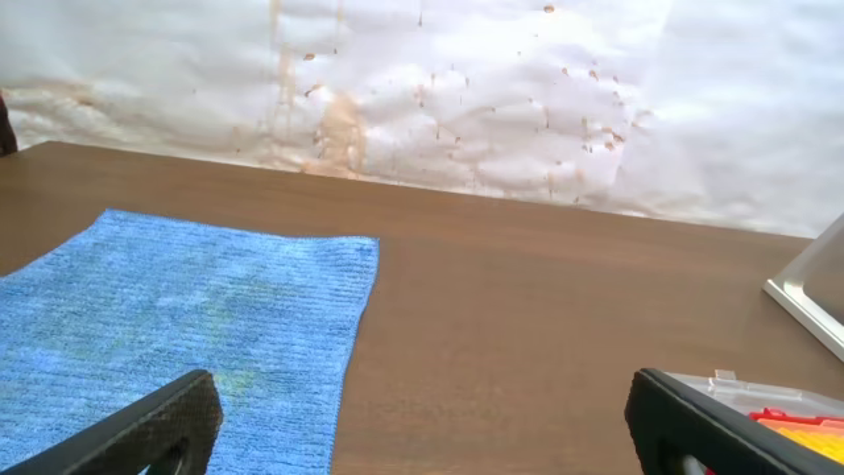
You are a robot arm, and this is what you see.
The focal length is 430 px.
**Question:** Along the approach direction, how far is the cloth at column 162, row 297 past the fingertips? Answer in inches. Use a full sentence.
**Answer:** The forward distance from the fingertips along the approach axis to the cloth at column 162, row 297 is 8.5 inches.

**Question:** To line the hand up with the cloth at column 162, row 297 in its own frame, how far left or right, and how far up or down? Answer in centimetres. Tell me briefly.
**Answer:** Go 22.7 centimetres left and 13.1 centimetres down.

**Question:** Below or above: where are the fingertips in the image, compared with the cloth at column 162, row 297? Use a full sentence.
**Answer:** In the image, the fingertips are below the cloth at column 162, row 297.

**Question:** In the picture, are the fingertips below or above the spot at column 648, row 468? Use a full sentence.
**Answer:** The fingertips appear above the spot at column 648, row 468 in the picture.

